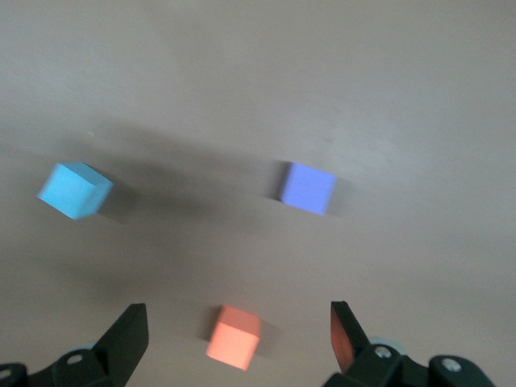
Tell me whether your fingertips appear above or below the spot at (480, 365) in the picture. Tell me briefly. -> In the picture, the fingertips are above the spot at (480, 365).
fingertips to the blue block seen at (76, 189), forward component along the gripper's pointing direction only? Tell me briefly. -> Roughly 0.29 m.
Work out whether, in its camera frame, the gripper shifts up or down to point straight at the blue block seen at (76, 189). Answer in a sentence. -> Shift up, then it points at the blue block seen at (76, 189).
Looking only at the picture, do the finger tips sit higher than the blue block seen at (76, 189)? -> No.
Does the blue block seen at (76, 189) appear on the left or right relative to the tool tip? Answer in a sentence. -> That's left.
